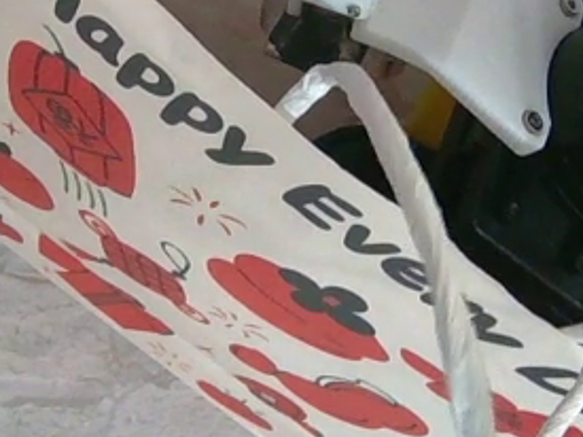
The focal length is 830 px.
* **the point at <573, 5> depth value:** 0.221 m
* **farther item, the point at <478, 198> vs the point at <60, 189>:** the point at <60, 189>
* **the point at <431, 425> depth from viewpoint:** 0.287 m
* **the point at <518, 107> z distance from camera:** 0.203 m
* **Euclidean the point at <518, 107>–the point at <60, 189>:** 0.154 m
